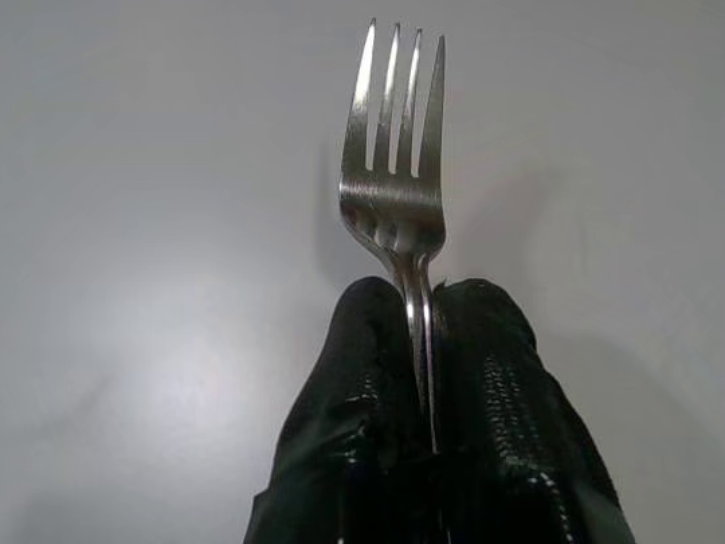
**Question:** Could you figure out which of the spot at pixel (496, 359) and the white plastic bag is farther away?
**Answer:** Not in this picture.

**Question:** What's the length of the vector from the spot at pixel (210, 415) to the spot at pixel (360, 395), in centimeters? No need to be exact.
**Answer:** About 8 cm.

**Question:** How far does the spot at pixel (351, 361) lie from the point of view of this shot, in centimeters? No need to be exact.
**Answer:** About 7 cm.

